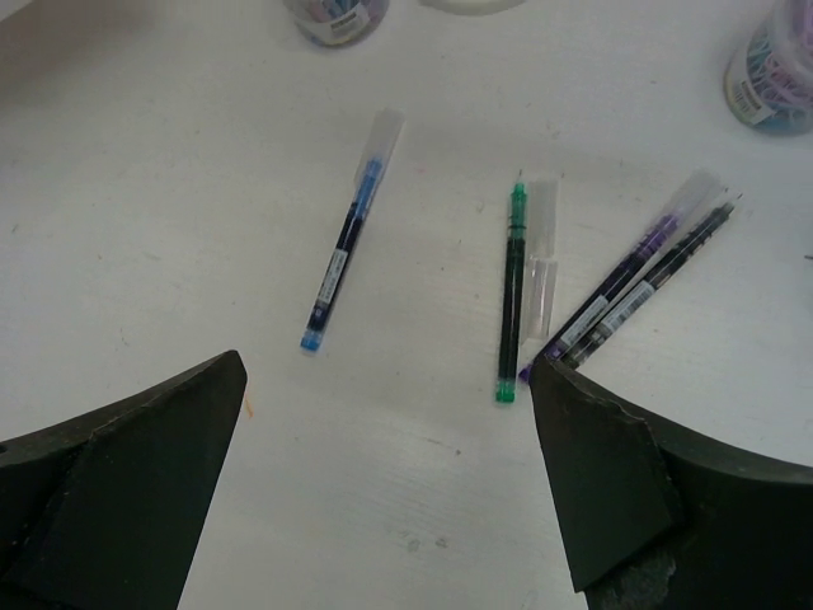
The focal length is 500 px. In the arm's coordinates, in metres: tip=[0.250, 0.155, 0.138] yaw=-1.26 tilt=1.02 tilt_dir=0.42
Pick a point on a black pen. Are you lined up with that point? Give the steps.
Black pen: at (666, 266)
Spot straight below the gripper: (434, 371)
Error right in the picture ≈ 0.119 m
Error up in the picture ≈ 0.053 m
Picture right, in the arm's axes = (cos(yaw), sin(yaw)) = (cos(-1.26), sin(-1.26)) = (0.306, -0.952)
Picture up, in the arm's axes = (-sin(yaw), cos(yaw)) = (0.952, 0.306)
Move = error right × picture right + error up × picture up = 0.119 × (0.306, -0.952) + 0.053 × (0.952, 0.306) = (0.087, -0.097) m
Goal = tip + move = (0.250, 0.155) + (0.087, -0.097) = (0.337, 0.058) m
Length of the move = √(0.087² + (-0.097)²) = 0.130 m
Lined up (within 0.02 m)? 0.130 ≥ 0.02, so no
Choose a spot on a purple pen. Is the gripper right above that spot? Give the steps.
Purple pen: at (623, 273)
Spot straight below the gripper: (434, 371)
Error right in the picture ≈ 0.098 m
Error up in the picture ≈ 0.049 m
Picture right, in the arm's axes = (cos(yaw), sin(yaw)) = (cos(-1.26), sin(-1.26)) = (0.306, -0.952)
Picture up, in the arm's axes = (-sin(yaw), cos(yaw)) = (0.952, 0.306)
Move = error right × picture right + error up × picture up = 0.098 × (0.306, -0.952) + 0.049 × (0.952, 0.306) = (0.077, -0.078) m
Goal = tip + move = (0.250, 0.155) + (0.077, -0.078) = (0.327, 0.077) m
Length of the move = √(0.077² + (-0.078)²) = 0.110 m
Lined up (within 0.02 m)? 0.110 ≥ 0.02, so no
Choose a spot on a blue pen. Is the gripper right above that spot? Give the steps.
Blue pen: at (341, 254)
Spot straight below the gripper: (434, 371)
Error right in the picture ≈ -0.050 m
Error up in the picture ≈ 0.063 m
Picture right, in the arm's axes = (cos(yaw), sin(yaw)) = (cos(-1.26), sin(-1.26)) = (0.306, -0.952)
Picture up, in the arm's axes = (-sin(yaw), cos(yaw)) = (0.952, 0.306)
Move = error right × picture right + error up × picture up = -0.050 × (0.306, -0.952) + 0.063 × (0.952, 0.306) = (0.045, 0.067) m
Goal = tip + move = (0.250, 0.155) + (0.045, 0.067) = (0.295, 0.222) m
Length of the move = √(0.045² + 0.067²) = 0.081 m
Lined up (within 0.02 m)? 0.081 ≥ 0.02, so no
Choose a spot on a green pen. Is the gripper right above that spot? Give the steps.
Green pen: at (511, 291)
Spot straight below the gripper: (434, 371)
Error right in the picture ≈ 0.042 m
Error up in the picture ≈ 0.041 m
Picture right, in the arm's axes = (cos(yaw), sin(yaw)) = (cos(-1.26), sin(-1.26)) = (0.306, -0.952)
Picture up, in the arm's axes = (-sin(yaw), cos(yaw)) = (0.952, 0.306)
Move = error right × picture right + error up × picture up = 0.042 × (0.306, -0.952) + 0.041 × (0.952, 0.306) = (0.052, -0.027) m
Goal = tip + move = (0.250, 0.155) + (0.052, -0.027) = (0.302, 0.128) m
Length of the move = √(0.052² + (-0.027)²) = 0.059 m
Lined up (within 0.02 m)? 0.059 ≥ 0.02, so no
